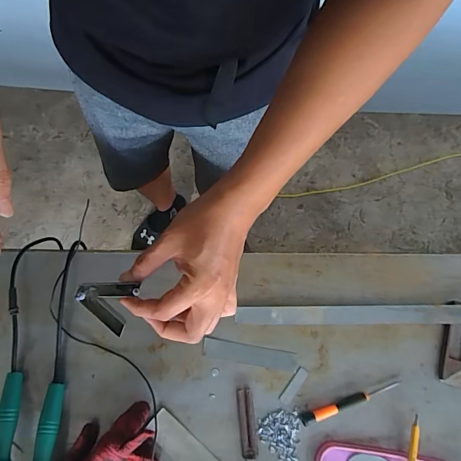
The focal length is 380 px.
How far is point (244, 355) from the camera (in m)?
0.522
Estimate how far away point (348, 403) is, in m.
0.494
